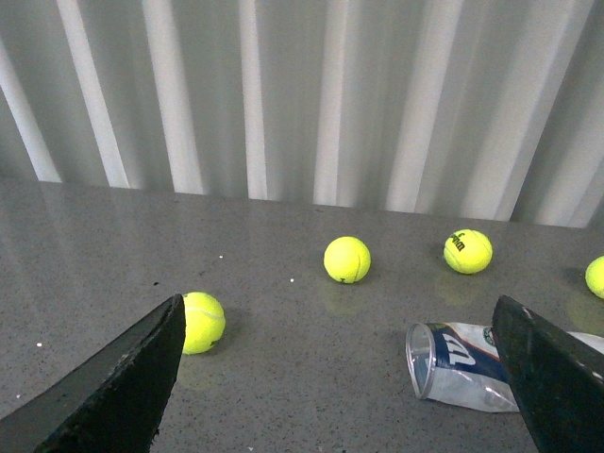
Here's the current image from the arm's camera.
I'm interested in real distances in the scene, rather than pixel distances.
Prompt: What's the spatial distance between the spot at [545, 247] and the spot at [480, 215]?
Response: around 13.1 centimetres

Prompt: closest to cam between the spot at [545, 247] and the spot at [480, 411]?
Response: the spot at [480, 411]

Prompt: Tell me by how much the spot at [480, 215] is farther from the camera than the spot at [572, 381].
Response: around 68.3 centimetres

Prompt: From the camera's point of view, which is nearer: the spot at [165, 153] or the spot at [153, 50]?
Response: the spot at [153, 50]

Prompt: From this vantage point, how far off is the spot at [530, 25]?
Response: around 57.8 centimetres

